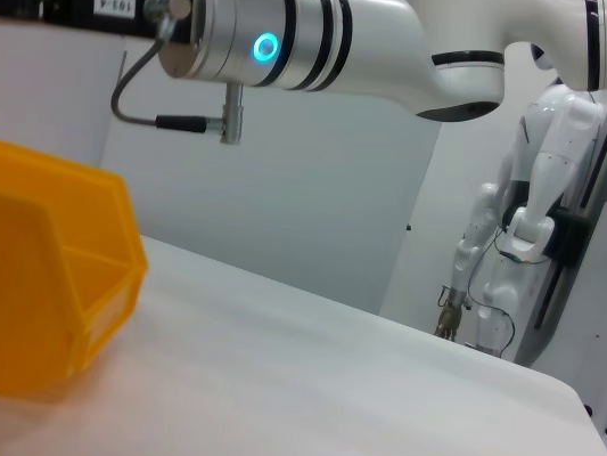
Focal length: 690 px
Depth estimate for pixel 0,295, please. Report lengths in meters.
The camera depth at pixel 0,295 is 0.372 metres.

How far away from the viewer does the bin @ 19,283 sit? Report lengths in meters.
The distance from the camera to the bin @ 19,283 is 0.369 metres.

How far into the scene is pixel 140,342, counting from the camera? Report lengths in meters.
Pixel 140,342 sits 0.521 metres from the camera.

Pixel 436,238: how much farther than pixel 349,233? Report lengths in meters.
The offset in depth of pixel 436,238 relative to pixel 349,233 is 1.711 metres.

